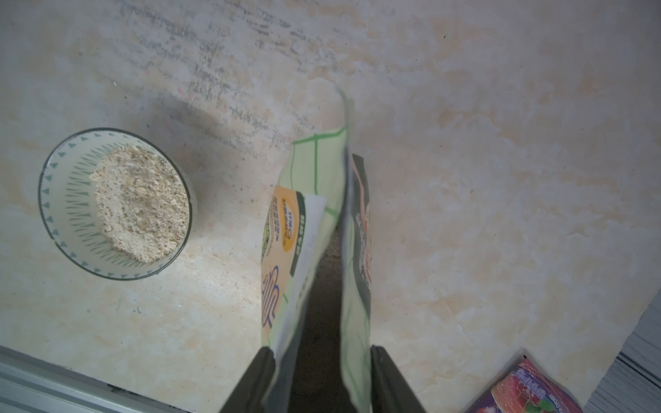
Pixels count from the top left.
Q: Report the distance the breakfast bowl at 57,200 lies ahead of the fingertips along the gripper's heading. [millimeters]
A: Around 108 mm forward.
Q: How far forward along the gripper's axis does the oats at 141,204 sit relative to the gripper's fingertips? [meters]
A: Estimated 0.120 m.
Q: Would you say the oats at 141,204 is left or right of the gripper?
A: Left, that's it.
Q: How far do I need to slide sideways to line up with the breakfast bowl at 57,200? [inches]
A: 8.6 in to the left to line up with the breakfast bowl at 57,200.
